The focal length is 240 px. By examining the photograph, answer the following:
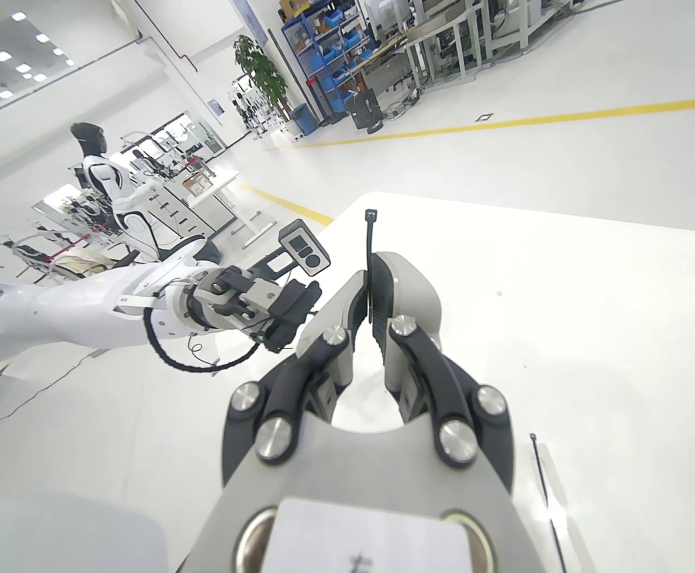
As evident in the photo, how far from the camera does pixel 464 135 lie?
85.40 inches

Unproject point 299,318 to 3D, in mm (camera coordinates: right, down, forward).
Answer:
(-66, 49, 234)

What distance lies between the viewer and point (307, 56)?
12.637ft

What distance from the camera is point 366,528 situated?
4.5 cm

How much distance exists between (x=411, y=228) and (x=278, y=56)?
16.778ft

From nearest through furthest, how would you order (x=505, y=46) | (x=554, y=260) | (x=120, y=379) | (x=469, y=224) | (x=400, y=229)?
(x=554, y=260) < (x=469, y=224) < (x=400, y=229) < (x=120, y=379) < (x=505, y=46)

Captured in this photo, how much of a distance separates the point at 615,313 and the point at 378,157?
2.764m

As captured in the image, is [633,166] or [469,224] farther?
[633,166]

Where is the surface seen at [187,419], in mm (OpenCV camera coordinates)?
(-1059, 890, 1419)

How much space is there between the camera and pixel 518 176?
1526 millimetres

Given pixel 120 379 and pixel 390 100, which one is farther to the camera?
pixel 390 100

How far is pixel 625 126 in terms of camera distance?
4.585ft

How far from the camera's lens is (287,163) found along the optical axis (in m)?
4.153

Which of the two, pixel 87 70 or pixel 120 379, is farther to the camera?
pixel 87 70

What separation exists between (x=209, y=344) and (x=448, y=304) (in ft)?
6.454

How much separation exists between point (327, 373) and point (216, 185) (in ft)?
9.502

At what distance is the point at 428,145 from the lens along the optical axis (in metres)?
2.363

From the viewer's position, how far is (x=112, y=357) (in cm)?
233.6

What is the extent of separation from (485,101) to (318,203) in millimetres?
1989

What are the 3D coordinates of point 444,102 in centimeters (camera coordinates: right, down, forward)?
(92.1, -200.5, 291.7)

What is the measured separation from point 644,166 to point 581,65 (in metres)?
1.604

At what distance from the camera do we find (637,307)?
27.1 centimetres

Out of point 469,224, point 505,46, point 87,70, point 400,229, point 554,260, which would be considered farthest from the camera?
point 87,70
